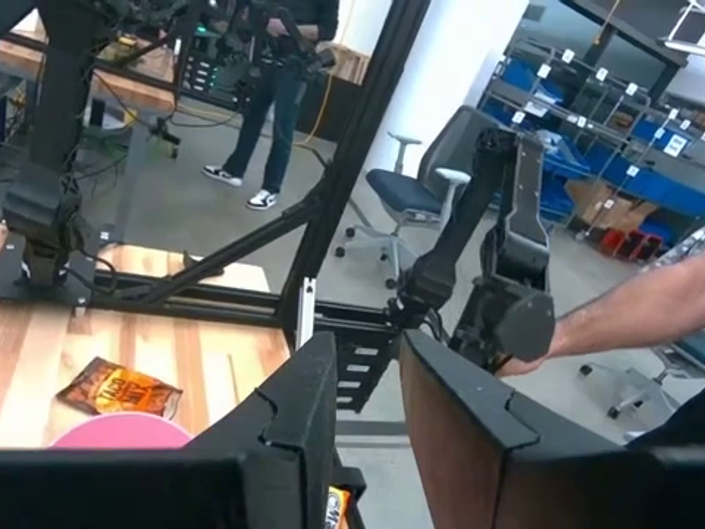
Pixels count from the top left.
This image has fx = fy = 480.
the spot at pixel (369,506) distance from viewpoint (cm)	155
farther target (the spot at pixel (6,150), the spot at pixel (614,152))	spot at pixel (614,152)
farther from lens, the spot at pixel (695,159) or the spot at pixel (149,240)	spot at pixel (695,159)
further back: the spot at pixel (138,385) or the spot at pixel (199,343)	spot at pixel (199,343)
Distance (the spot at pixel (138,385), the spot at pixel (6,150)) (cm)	231
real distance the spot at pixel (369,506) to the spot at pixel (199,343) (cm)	112
